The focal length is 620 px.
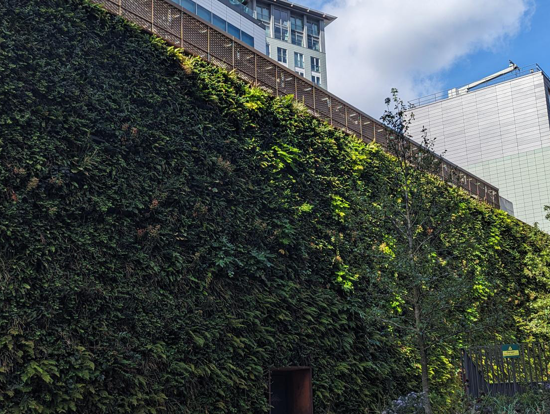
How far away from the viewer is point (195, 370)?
9.67 metres

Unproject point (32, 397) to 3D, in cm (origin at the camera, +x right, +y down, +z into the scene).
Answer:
(-287, 229, 785)

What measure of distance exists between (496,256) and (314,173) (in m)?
9.02

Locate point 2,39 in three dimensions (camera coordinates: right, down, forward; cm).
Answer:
(-358, -222, 879)

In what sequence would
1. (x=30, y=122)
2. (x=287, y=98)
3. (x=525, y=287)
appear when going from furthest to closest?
(x=525, y=287) > (x=287, y=98) > (x=30, y=122)

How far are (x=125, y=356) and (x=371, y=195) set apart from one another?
6.32 metres

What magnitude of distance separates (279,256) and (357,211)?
2.20 meters

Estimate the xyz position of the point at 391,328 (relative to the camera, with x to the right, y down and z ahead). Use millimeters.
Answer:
(2325, 2416, 12203)

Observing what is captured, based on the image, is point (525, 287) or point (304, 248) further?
point (525, 287)

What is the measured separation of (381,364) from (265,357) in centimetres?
358

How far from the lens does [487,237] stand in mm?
18998

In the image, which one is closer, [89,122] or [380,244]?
[89,122]

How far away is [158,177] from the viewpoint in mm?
10131

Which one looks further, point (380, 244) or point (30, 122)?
point (380, 244)

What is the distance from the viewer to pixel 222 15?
40992 millimetres

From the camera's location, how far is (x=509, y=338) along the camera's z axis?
18290 millimetres

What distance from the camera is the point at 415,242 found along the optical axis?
11.5 metres

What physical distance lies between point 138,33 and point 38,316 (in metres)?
4.99

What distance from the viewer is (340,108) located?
1576cm

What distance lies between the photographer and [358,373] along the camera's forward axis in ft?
41.8

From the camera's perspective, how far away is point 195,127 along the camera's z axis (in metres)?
11.0

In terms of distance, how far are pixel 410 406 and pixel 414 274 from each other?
8.54 feet

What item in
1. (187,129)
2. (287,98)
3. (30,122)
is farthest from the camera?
(287,98)
